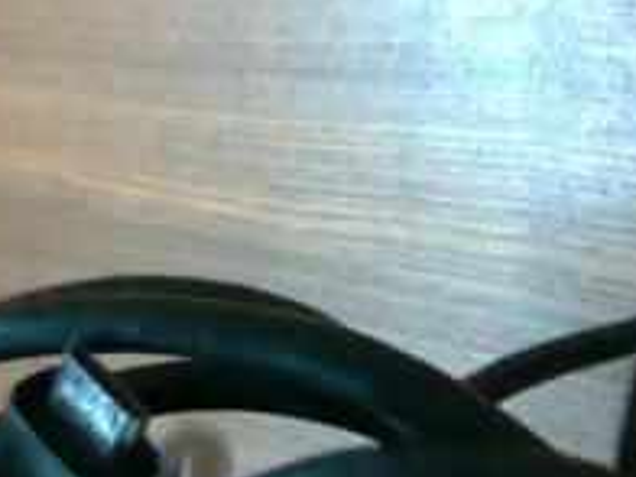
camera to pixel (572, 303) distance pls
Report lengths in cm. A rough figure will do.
25 centimetres

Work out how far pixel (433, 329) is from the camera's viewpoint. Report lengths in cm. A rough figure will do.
28 centimetres

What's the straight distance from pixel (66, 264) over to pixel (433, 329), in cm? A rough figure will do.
17 centimetres

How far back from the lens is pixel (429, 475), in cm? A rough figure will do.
9 centimetres

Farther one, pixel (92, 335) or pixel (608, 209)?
Pixel (608, 209)

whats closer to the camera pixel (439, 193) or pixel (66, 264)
Pixel (439, 193)

